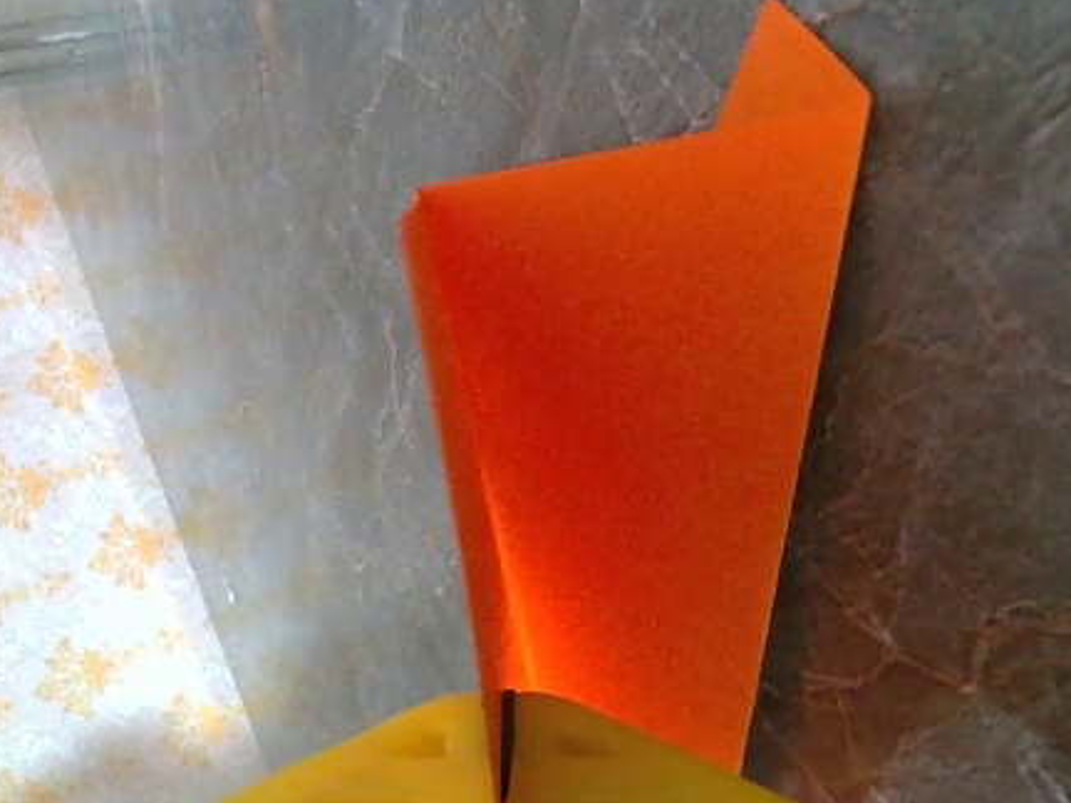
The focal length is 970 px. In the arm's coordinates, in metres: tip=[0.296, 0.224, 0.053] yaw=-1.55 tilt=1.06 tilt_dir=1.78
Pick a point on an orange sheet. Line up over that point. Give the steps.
Orange sheet: pixel (625, 303)
Going straight down, the gripper lands at: (780, 609)
Error right in the picture ~ -0.021 m
Error up in the picture ~ 0.030 m
Picture right, in the arm's axes = (cos(yaw), sin(yaw)) = (cos(-1.55), sin(-1.55)) = (0.021, -1.000)
Picture up, in the arm's axes = (-sin(yaw), cos(yaw)) = (1.000, 0.021)
Move = error right * picture right + error up * picture up = -0.021 * (0.021, -1.000) + 0.030 * (1.000, 0.021) = (0.030, 0.022) m
New position = tip + move = (0.296, 0.224) + (0.030, 0.022) = (0.326, 0.246) m
Distance to move = sqrt(0.030**2 + 0.022**2) = 0.037 m
Lined up already (within 0.02 m)? 0.037 >= 0.02, so no
